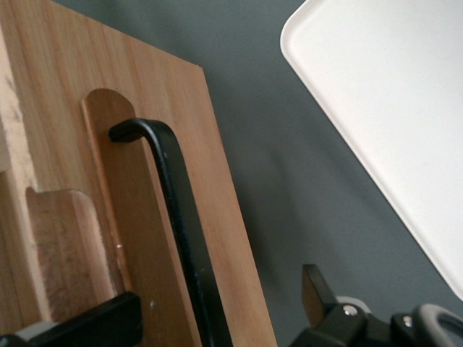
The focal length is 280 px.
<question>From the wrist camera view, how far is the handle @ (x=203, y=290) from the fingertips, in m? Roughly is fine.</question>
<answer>0.02 m</answer>
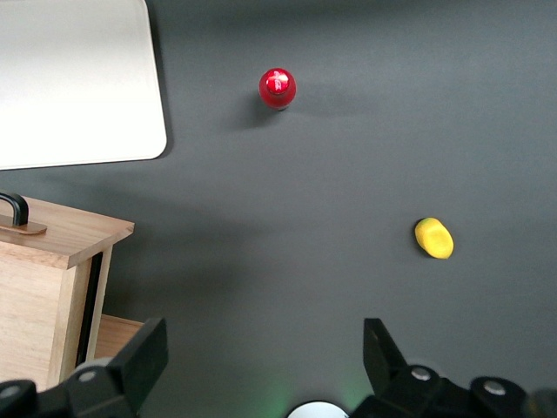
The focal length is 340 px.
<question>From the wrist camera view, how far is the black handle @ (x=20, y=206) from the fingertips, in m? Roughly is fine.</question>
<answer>0.33 m</answer>
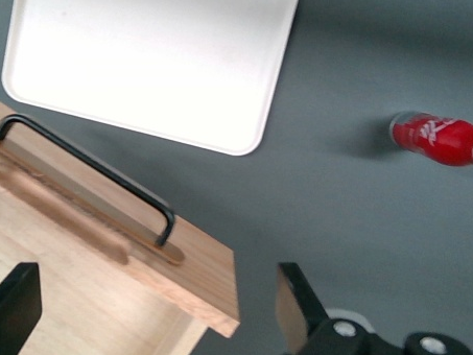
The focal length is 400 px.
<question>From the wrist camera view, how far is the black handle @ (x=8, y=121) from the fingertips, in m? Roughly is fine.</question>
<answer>0.22 m</answer>
